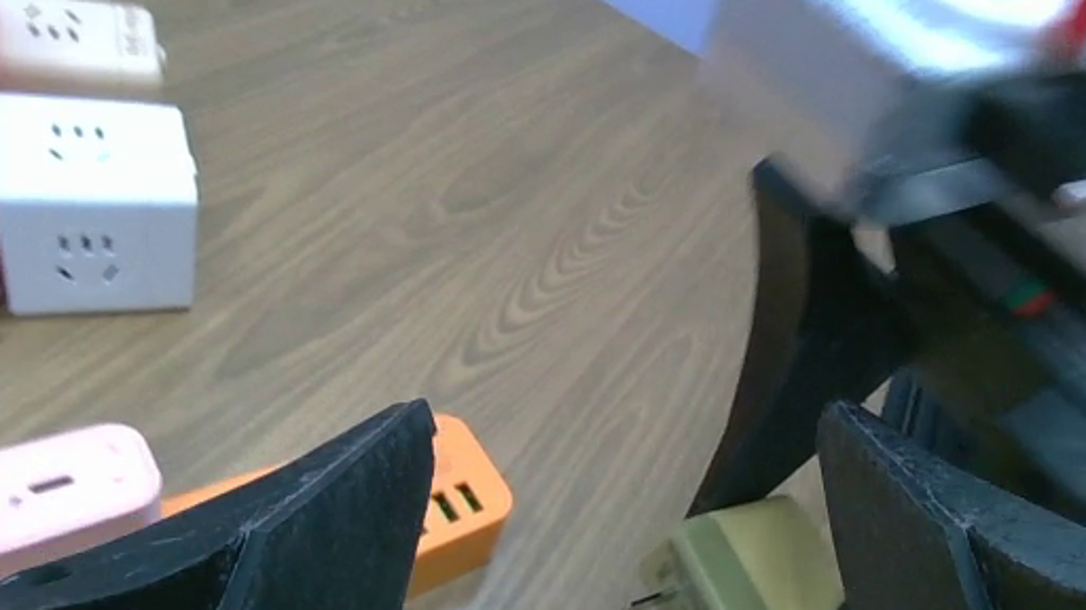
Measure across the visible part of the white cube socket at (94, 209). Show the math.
Actual size: about 7.8 cm
Endpoints: (94, 100), (94, 312)
Size in the image = 312 - 100 = 212 px
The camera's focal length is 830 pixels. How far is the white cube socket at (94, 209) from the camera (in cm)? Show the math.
Depth = focal length * actual size / size in the image = 830 * 7.8 / 212 = 30.5 cm
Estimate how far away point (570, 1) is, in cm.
70.4
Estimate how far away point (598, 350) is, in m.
0.407
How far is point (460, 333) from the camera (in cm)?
37.9
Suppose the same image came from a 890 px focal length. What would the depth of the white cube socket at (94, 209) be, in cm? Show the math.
Depth = focal length * actual size / size in the image = 890 * 7.8 / 212 = 32.7 cm
